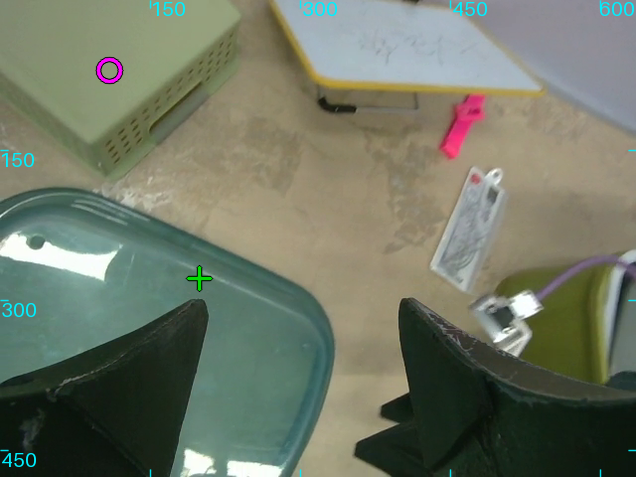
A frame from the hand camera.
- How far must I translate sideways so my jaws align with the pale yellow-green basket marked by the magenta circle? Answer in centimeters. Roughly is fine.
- About 17 centimetres left, I think.
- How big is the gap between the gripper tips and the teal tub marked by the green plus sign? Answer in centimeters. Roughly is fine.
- The gap is 29 centimetres.
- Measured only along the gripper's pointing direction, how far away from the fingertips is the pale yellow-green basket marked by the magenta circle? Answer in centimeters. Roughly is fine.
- That'd be 24 centimetres.
